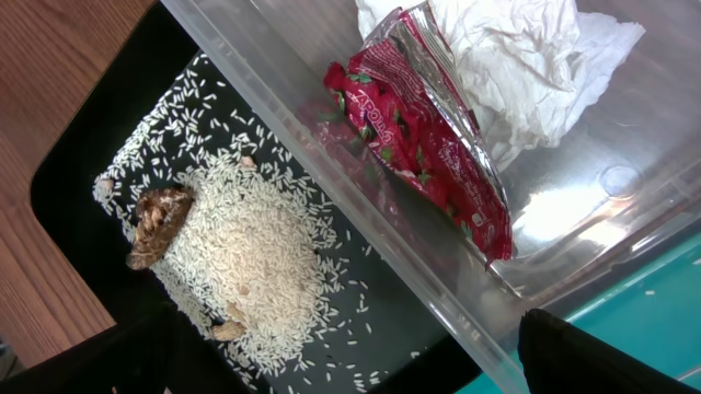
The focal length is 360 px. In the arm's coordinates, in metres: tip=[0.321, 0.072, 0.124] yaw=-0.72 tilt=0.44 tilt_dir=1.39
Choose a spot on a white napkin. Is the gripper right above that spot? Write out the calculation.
White napkin: pixel (539, 50)
Where the gripper would land: (399, 237)
Gap right in the picture ~ 0.065 m
Gap up in the picture ~ 0.096 m
Picture right, in the arm's axes = (cos(yaw), sin(yaw)) = (cos(-0.72), sin(-0.72)) = (0.752, -0.659)
Picture up, in the arm's axes = (-sin(yaw), cos(yaw)) = (0.659, 0.752)
Move = gap right * picture right + gap up * picture up = 0.065 * (0.752, -0.659) + 0.096 * (0.659, 0.752) = (0.112, 0.029) m
Target = tip + move = (0.321, 0.072) + (0.112, 0.029) = (0.433, 0.101) m
Length of the move = sqrt(0.112**2 + 0.029**2) = 0.116 m
Lined up (within 0.02 m)? 0.116 >= 0.02, so no
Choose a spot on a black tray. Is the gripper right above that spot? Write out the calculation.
Black tray: pixel (159, 49)
Where the gripper would land: (399, 237)
Gap right in the picture ~ -0.150 m
Gap up in the picture ~ 0.117 m
Picture right, in the arm's axes = (cos(yaw), sin(yaw)) = (cos(-0.72), sin(-0.72)) = (0.752, -0.659)
Picture up, in the arm's axes = (-sin(yaw), cos(yaw)) = (0.659, 0.752)
Move = gap right * picture right + gap up * picture up = -0.150 * (0.752, -0.659) + 0.117 * (0.659, 0.752) = (-0.036, 0.187) m
Target = tip + move = (0.321, 0.072) + (-0.036, 0.187) = (0.285, 0.259) m
Length of the move = sqrt((-0.036)**2 + 0.187**2) = 0.190 m
Lined up (within 0.02 m)? 0.190 >= 0.02, so no
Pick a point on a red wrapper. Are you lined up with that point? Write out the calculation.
Red wrapper: pixel (383, 93)
Where the gripper would land: (399, 237)
Gap right in the picture ~ -0.005 m
Gap up in the picture ~ 0.080 m
Picture right, in the arm's axes = (cos(yaw), sin(yaw)) = (cos(-0.72), sin(-0.72)) = (0.752, -0.659)
Picture up, in the arm's axes = (-sin(yaw), cos(yaw)) = (0.659, 0.752)
Move = gap right * picture right + gap up * picture up = -0.005 * (0.752, -0.659) + 0.080 * (0.659, 0.752) = (0.049, 0.063) m
Target = tip + move = (0.321, 0.072) + (0.049, 0.063) = (0.370, 0.135) m
Length of the move = sqrt(0.049**2 + 0.063**2) = 0.080 m
Lined up (within 0.02 m)? 0.080 >= 0.02, so no
